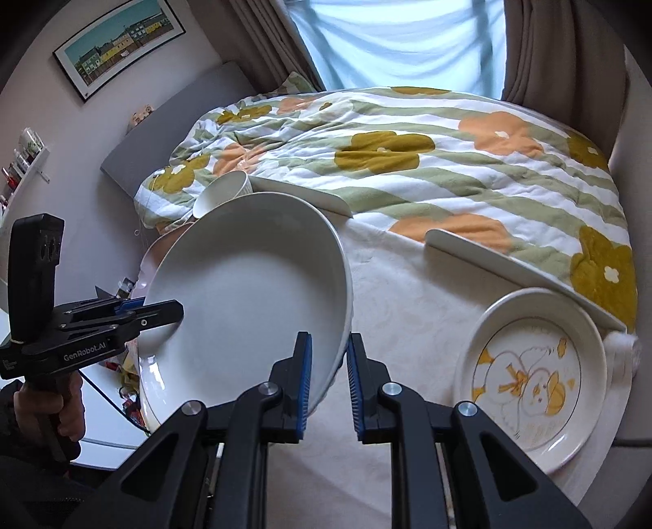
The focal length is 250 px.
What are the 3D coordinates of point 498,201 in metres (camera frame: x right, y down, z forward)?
(0.407, -0.182, 0.469)

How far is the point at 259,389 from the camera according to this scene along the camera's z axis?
0.254ft

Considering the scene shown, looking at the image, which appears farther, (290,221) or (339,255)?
(290,221)

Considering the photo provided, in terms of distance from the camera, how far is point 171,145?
1.026m

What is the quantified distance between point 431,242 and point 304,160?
644 mm

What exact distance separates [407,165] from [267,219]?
0.555 m

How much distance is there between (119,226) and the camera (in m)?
1.020

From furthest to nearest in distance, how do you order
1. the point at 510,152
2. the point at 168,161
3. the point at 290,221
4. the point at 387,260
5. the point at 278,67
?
1. the point at 278,67
2. the point at 168,161
3. the point at 510,152
4. the point at 387,260
5. the point at 290,221

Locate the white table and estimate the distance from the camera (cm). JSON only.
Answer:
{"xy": [408, 305], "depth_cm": 24.1}

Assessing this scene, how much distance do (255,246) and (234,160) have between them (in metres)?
0.952

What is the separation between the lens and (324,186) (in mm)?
654

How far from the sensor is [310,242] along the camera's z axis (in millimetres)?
154

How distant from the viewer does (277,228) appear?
170 mm

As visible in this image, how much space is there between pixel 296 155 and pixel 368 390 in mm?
867

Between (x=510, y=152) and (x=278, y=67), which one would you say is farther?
(x=278, y=67)

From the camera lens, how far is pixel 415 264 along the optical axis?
0.844 ft

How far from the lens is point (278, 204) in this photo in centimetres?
16.5

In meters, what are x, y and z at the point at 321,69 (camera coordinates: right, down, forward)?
(-0.030, -1.305, 1.157)

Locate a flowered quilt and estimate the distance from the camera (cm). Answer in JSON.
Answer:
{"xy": [408, 163], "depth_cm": 59.5}
